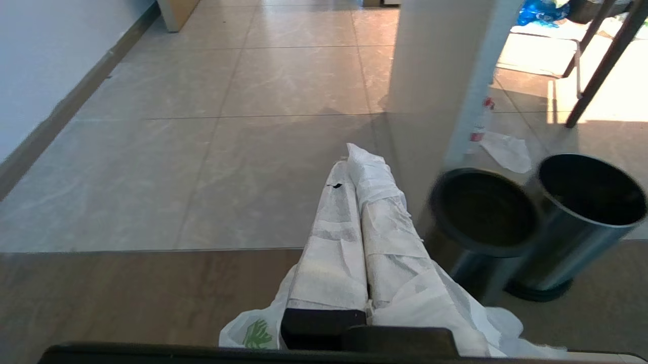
Find the distance between the spot at [134, 47] and the camera. Tell me briefly.
The distance between the lens and the spot at [134, 47] is 1.75 metres.
Find the distance between the spot at [18, 276] and the camera. Tell me briefly.
The distance between the lens and the spot at [18, 276] is 0.86 metres.
Find the distance between the spot at [552, 61] and the camera. Tell me briefly.
The distance between the lens and the spot at [552, 61] is 1.61 metres.
Find the distance between the spot at [293, 98] and the camera. Tell me briefly.
The distance between the lens and the spot at [293, 98] is 1.40 metres.
Find the distance between the spot at [160, 207] and the camera. Tell me briefly.
The distance between the lens and the spot at [160, 207] is 1.01 metres.
Find the distance between the spot at [319, 96] and the camera. Tell me briefly.
The distance between the lens and the spot at [319, 96] is 1.41 metres.
Has the spot at [130, 170] got more than 0.7 metres of space between it and the camera? (Y/N)
Y
